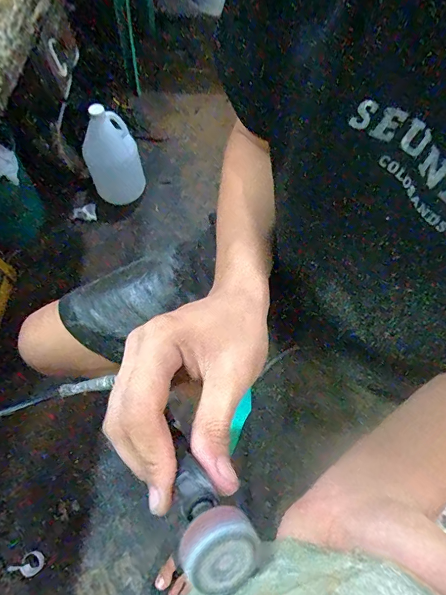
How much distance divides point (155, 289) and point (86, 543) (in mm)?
653

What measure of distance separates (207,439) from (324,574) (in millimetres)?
80

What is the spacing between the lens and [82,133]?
93.7 cm

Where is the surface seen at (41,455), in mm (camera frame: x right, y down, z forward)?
(-400, 348, 813)

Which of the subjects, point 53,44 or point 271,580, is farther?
point 53,44

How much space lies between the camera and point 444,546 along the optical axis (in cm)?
14.8

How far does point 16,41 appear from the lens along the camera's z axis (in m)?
0.54

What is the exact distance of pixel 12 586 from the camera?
74.4 centimetres

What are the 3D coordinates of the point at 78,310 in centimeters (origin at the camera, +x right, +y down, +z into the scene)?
(-19.6, 1.7, 49.9)

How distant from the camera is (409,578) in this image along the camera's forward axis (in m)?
0.14

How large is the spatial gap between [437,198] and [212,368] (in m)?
0.16

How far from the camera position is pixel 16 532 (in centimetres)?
77.4

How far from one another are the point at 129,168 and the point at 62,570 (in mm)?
1021

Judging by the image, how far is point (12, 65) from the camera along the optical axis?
1.773ft

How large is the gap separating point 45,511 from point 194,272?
2.228ft

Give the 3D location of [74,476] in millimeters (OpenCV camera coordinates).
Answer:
(-336, 405, 833)

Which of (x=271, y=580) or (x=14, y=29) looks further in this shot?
(x=14, y=29)

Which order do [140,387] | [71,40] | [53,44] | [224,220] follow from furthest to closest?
[71,40], [53,44], [224,220], [140,387]

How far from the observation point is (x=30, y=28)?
0.58m

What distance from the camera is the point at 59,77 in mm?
709

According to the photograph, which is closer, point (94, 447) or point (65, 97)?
point (65, 97)

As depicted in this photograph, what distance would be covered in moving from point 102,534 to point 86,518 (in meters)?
0.05

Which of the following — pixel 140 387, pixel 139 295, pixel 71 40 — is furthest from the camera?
pixel 71 40
